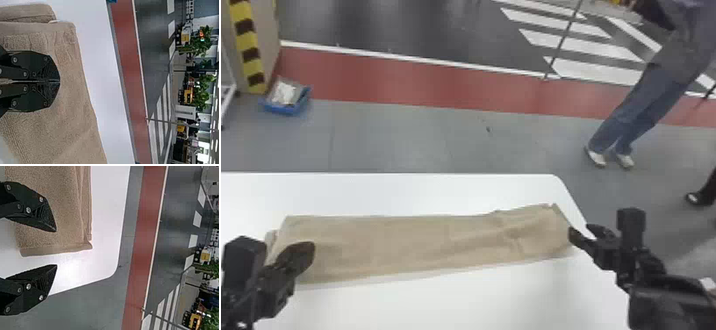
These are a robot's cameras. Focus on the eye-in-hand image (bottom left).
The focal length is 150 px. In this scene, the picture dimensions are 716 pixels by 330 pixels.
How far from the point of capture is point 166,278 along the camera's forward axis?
4.17 meters

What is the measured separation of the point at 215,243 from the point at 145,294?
13.13 m

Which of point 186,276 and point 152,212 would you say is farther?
point 186,276

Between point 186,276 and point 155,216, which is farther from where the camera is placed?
point 186,276

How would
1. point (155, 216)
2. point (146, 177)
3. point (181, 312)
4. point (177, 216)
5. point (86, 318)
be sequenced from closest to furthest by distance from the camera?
point (86, 318)
point (146, 177)
point (155, 216)
point (177, 216)
point (181, 312)

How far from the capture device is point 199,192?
574.4 centimetres

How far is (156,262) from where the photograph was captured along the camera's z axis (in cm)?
324.2

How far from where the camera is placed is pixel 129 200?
6.287ft

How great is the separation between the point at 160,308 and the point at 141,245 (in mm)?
2664

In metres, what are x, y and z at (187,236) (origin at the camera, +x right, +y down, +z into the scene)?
(2.828, -0.411, 5.404)

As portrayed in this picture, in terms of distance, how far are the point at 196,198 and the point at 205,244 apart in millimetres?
6815

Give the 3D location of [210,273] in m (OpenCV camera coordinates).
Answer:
(5.059, 1.279, 7.377)

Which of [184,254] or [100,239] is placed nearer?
[100,239]

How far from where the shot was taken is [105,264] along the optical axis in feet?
1.39

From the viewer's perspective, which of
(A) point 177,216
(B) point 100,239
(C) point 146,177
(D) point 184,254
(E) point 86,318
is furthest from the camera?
(D) point 184,254

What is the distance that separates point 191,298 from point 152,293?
7.69m

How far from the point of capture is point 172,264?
14.356 feet

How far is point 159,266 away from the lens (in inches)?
136.54

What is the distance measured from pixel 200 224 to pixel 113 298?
23.662 ft

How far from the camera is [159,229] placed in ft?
9.87

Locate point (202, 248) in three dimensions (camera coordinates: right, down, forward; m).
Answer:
(5.657, 0.022, 8.977)

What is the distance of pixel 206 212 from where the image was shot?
8403mm

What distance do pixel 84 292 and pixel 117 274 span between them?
0.60 metres
